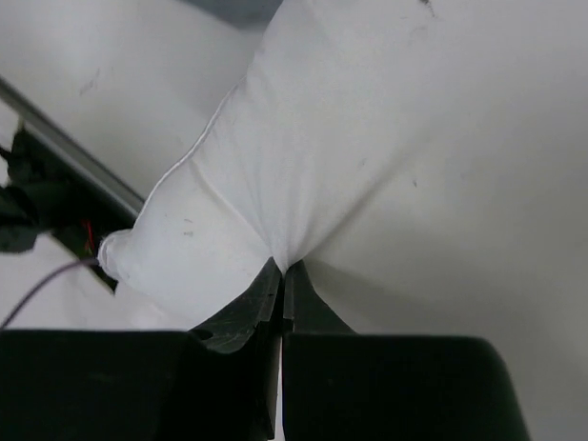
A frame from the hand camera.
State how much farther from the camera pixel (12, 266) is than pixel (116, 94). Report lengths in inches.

6.0 in.

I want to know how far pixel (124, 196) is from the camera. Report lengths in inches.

Close to 16.5 in.

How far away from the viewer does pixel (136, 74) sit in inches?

Estimated at 14.6 in.

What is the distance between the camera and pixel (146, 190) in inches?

Somewhere near 16.0 in.

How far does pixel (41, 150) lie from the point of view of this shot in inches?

17.4 in.

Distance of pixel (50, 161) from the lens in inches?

Depth: 17.3 in.

